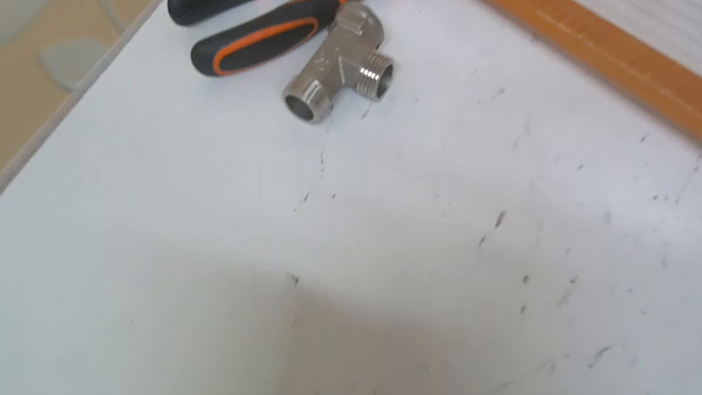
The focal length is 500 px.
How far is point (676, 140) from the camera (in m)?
0.210
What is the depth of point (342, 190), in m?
0.208
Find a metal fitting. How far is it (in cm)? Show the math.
Location: (345, 61)
Edges: (312, 123), (381, 24)
Apparent span = sqrt((381 - 312)^2 + (123 - 24)^2) = 121 px
True span: about 5.6 cm
Depth = focal length * true span / apparent span = 500 * 5.6 / 121 = 23.1 cm
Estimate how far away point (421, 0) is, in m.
0.269
